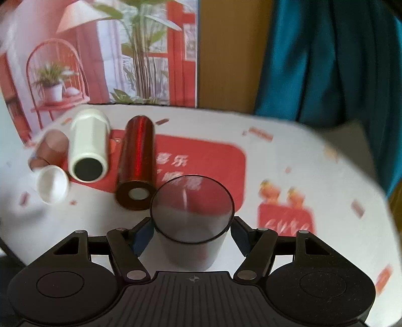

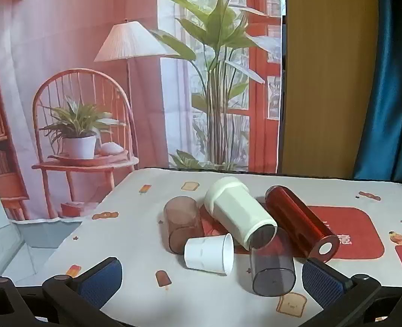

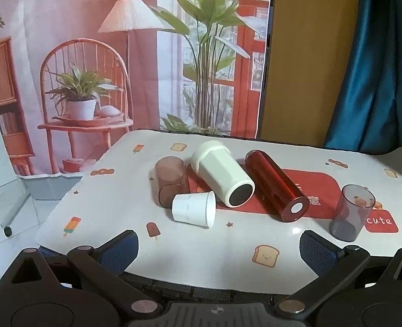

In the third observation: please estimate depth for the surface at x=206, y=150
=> I'd say 52.3 centimetres.
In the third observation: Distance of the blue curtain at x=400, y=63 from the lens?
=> It's 46.7 centimetres away.
